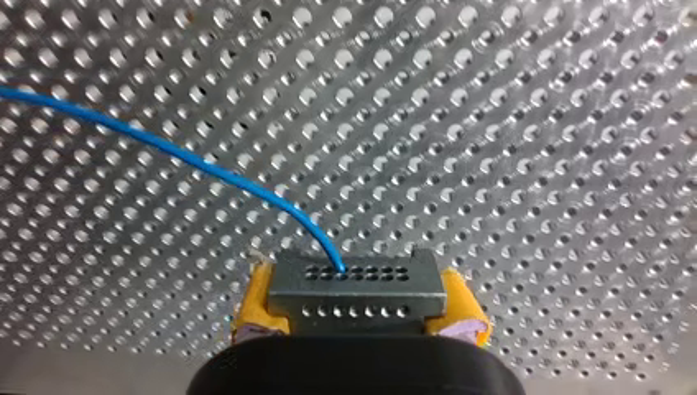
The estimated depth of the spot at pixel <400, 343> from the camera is 9.1 centimeters.
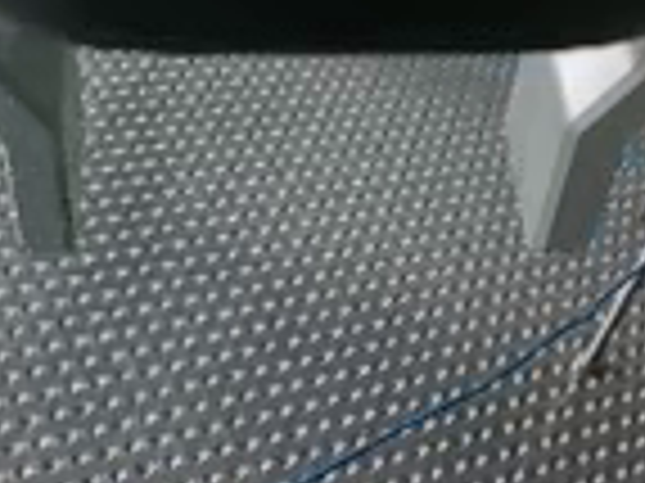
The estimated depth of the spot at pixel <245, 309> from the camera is 74.5 centimeters.
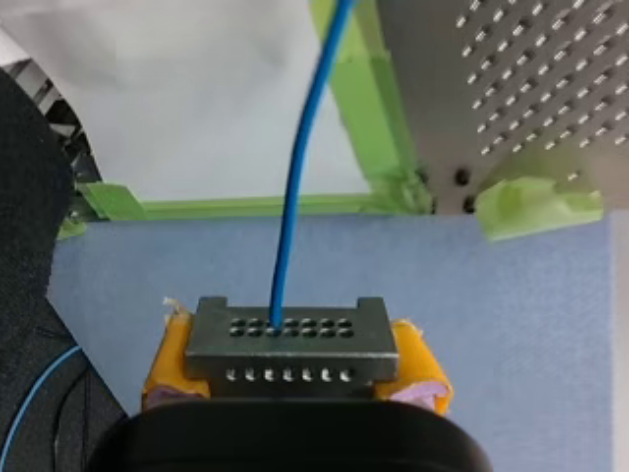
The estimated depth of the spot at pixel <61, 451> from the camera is 77.7 centimeters.
